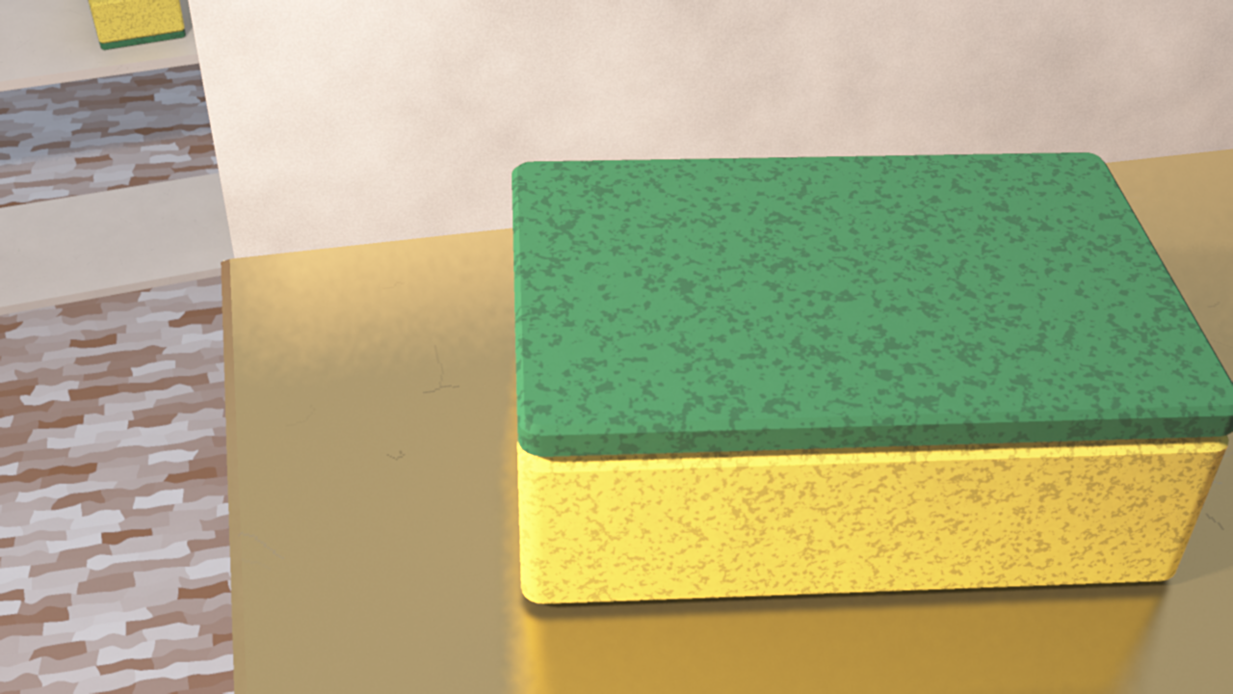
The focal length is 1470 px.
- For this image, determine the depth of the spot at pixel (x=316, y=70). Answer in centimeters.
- about 44.7 cm
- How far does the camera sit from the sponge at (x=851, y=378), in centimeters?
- about 20.5 cm
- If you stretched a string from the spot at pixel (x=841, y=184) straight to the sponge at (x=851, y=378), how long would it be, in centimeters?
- about 4.8 cm
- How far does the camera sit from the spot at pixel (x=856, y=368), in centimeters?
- about 20.6 cm
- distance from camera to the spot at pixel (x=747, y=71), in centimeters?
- about 48.1 cm
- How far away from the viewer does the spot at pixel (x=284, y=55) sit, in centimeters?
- about 44.1 cm
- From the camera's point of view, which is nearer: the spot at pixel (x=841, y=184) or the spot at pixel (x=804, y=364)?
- the spot at pixel (x=804, y=364)
